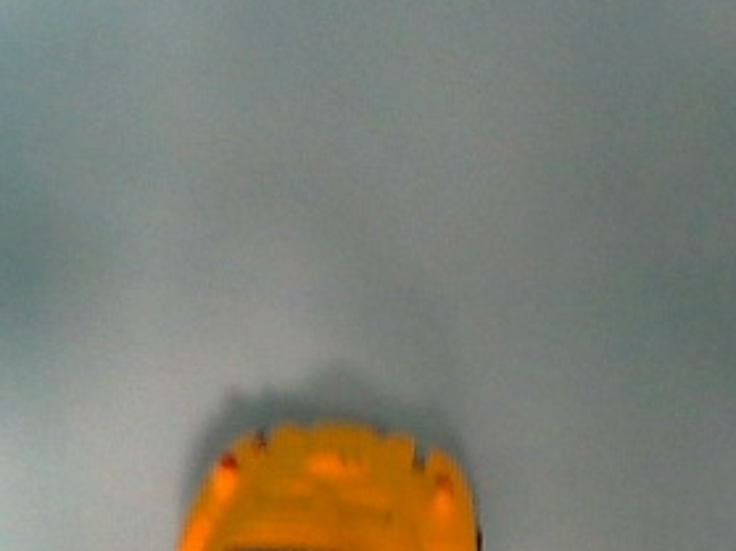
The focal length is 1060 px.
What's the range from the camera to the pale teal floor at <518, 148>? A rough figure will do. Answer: approximately 17 centimeters
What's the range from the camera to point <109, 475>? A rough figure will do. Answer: approximately 17 centimeters
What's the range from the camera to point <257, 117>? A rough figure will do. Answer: approximately 18 centimeters
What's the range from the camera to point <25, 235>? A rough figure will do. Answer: approximately 18 centimeters
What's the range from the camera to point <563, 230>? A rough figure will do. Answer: approximately 17 centimeters
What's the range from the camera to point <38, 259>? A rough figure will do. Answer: approximately 18 centimeters
